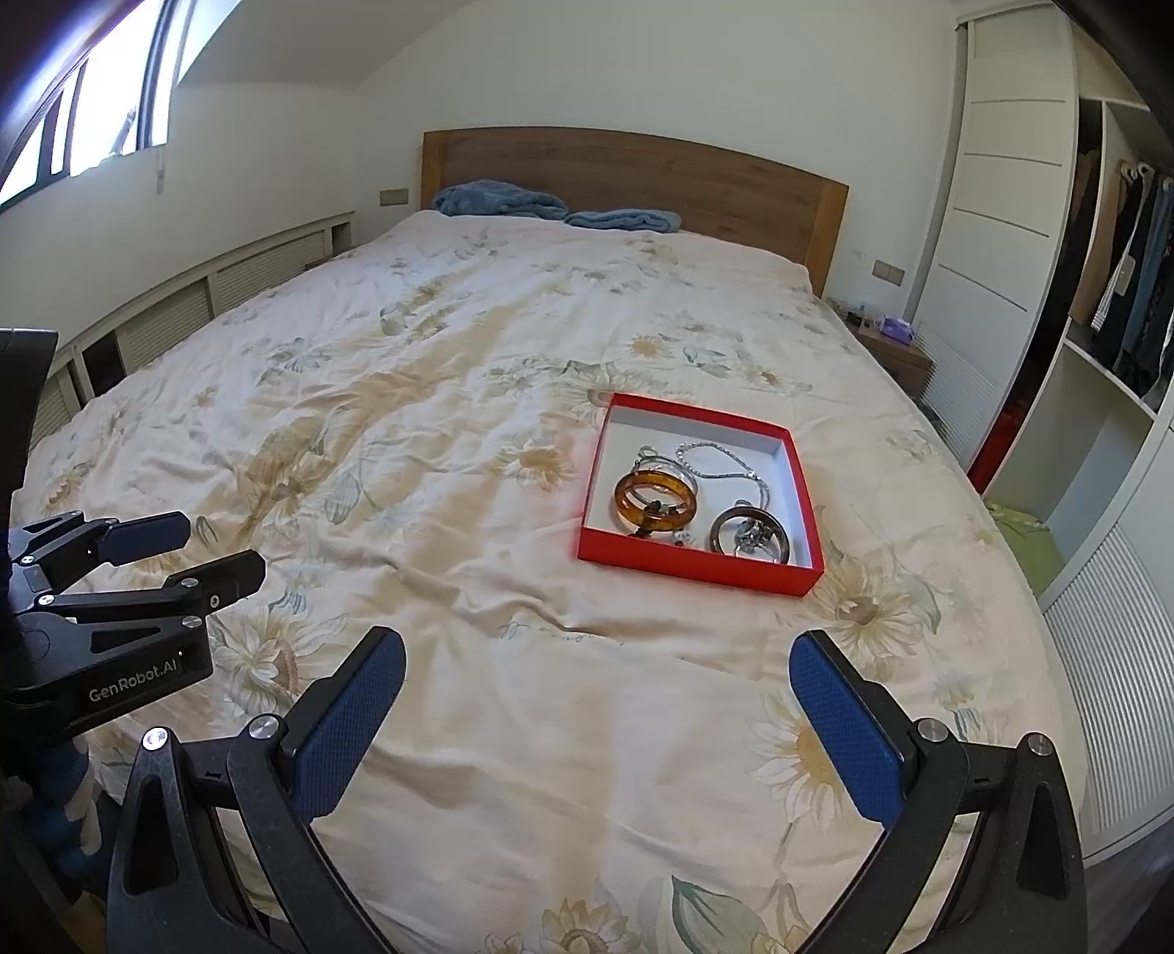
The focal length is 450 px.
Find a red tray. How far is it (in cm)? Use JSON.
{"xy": [690, 569], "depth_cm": 34.9}
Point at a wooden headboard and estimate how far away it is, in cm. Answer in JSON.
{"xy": [639, 177], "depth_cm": 150.1}
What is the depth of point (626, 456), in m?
0.465
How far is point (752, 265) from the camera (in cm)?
132.0
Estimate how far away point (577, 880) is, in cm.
17.3
